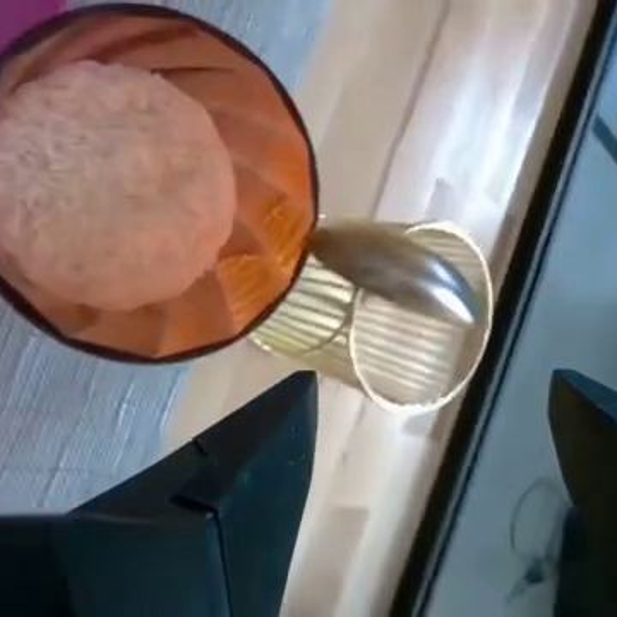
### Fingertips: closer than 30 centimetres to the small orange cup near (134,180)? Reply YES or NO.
YES

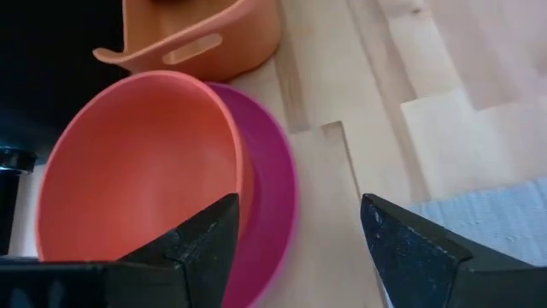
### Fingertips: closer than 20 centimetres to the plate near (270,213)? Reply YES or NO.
YES

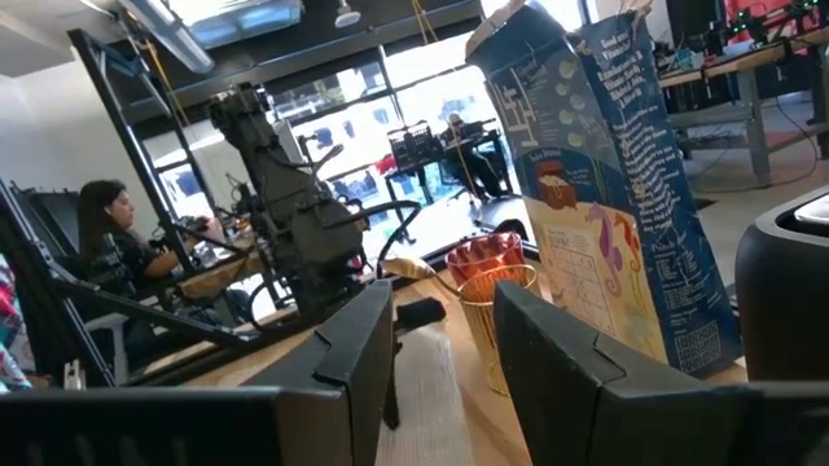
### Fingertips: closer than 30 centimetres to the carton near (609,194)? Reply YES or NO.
YES

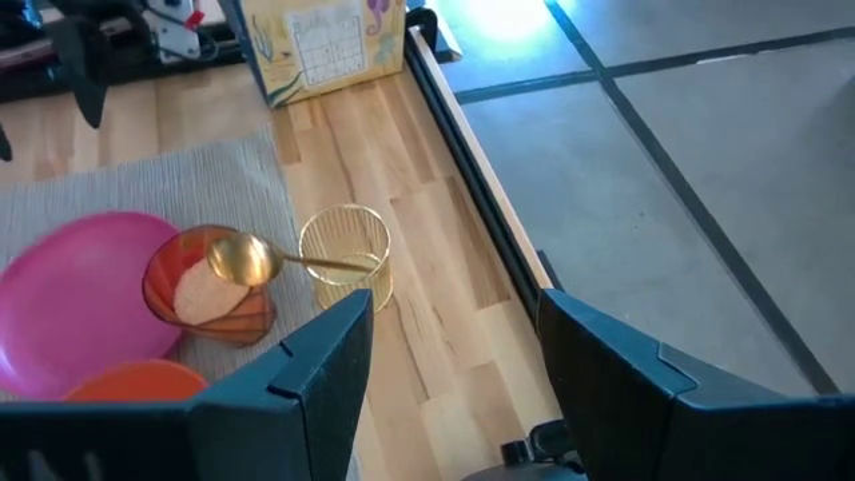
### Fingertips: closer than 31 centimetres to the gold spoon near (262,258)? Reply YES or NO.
YES

